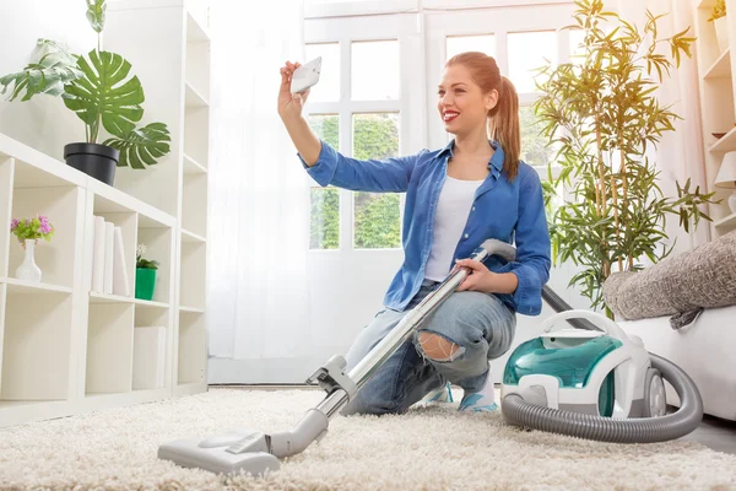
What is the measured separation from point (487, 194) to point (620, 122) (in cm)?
131

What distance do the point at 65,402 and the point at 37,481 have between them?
3.22 ft

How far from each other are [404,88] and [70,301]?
2.05 metres

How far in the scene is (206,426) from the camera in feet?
4.79

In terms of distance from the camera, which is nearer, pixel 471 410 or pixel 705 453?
pixel 705 453

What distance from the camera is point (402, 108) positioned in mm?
3332

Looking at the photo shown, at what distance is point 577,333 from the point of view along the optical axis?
1.33 meters

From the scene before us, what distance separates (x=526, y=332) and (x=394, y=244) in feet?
2.41

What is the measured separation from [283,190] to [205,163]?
370mm

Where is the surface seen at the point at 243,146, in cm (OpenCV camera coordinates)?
(-57, -45, 312)

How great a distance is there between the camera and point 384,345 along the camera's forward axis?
1.18 metres

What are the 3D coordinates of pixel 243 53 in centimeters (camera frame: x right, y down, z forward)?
(-58, -89, 315)

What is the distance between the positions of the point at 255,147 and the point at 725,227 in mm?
2036

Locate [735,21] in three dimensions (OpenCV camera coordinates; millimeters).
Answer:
(1328, -809, 2453)

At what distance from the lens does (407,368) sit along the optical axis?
1.67 m

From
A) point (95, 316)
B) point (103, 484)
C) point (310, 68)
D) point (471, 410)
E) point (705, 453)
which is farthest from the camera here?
point (95, 316)

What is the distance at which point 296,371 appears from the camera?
3.15 metres

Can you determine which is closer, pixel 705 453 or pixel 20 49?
pixel 705 453

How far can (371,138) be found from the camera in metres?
3.34

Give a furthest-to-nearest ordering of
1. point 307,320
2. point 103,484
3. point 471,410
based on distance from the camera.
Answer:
point 307,320
point 471,410
point 103,484

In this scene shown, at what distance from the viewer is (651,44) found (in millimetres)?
2834

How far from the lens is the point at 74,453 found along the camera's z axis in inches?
41.6

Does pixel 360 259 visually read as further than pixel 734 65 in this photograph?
Yes
